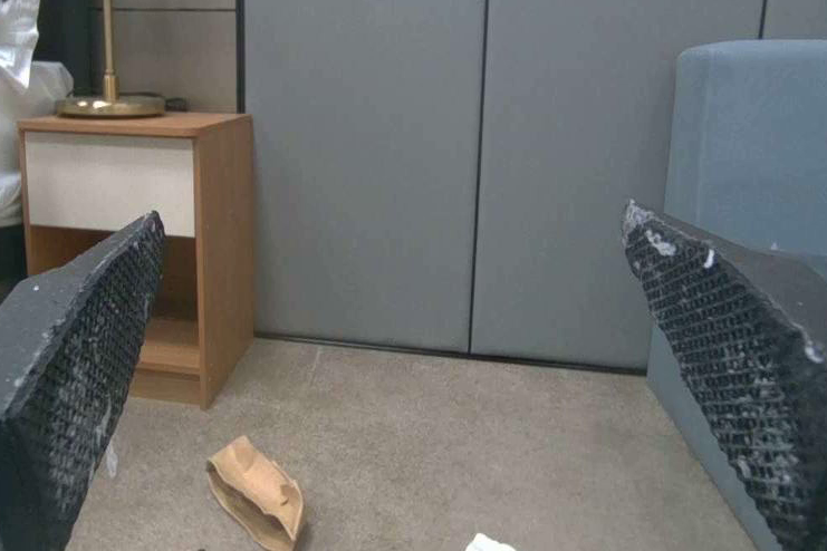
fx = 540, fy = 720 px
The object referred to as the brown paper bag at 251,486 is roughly 17 centimetres long.
